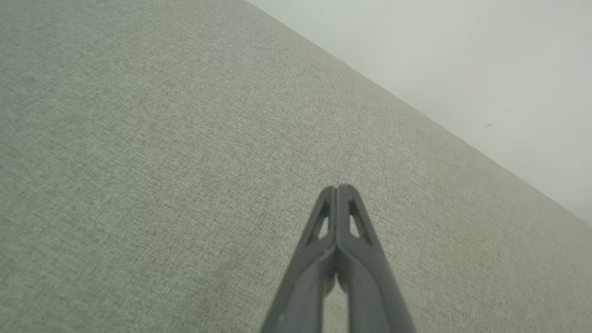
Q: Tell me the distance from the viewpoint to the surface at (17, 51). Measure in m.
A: 0.228 m
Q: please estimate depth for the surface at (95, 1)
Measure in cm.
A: 30.5 cm
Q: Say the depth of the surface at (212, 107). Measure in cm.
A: 25.6 cm
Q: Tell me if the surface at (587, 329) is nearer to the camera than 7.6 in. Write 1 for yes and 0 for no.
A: 0
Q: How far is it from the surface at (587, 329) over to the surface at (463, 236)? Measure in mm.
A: 155 mm
